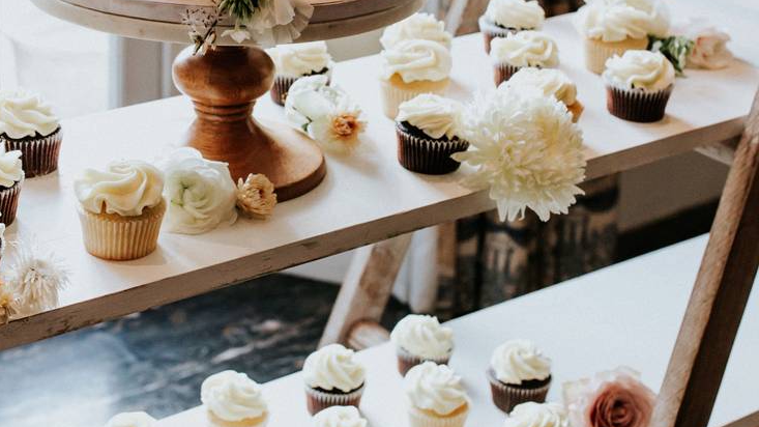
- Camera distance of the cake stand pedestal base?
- About 1.48 m.
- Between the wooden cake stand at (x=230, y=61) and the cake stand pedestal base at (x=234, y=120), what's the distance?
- About 0.05 m.
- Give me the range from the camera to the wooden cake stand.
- About 1.45 m.
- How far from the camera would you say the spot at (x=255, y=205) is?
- About 1.42 m.
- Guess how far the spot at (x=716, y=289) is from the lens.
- About 1.66 m.
